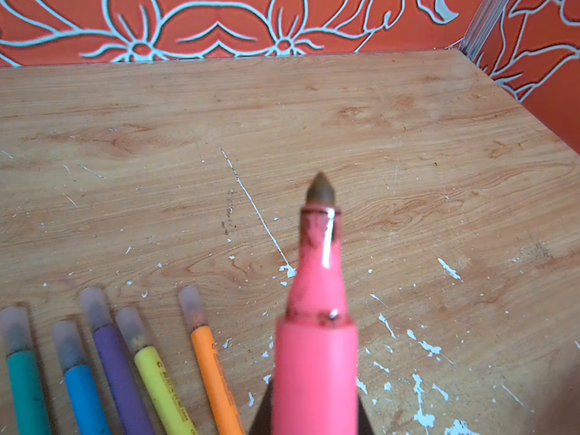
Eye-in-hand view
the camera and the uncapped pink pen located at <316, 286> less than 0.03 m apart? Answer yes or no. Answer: no
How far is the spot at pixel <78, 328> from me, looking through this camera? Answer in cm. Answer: 25.0 cm
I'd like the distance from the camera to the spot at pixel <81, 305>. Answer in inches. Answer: 10.1 in
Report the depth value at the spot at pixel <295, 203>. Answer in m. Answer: 0.352 m
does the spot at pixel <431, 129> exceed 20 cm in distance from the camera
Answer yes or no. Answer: yes
